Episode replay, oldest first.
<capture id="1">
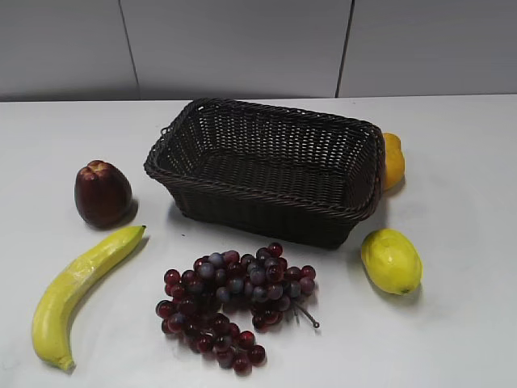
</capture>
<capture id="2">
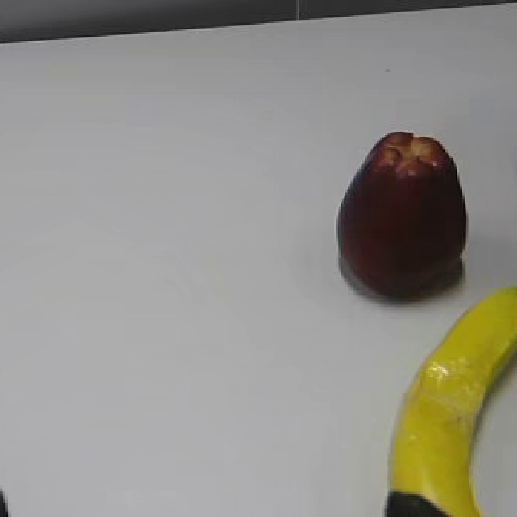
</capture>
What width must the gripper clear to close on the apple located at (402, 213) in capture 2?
approximately 68 mm
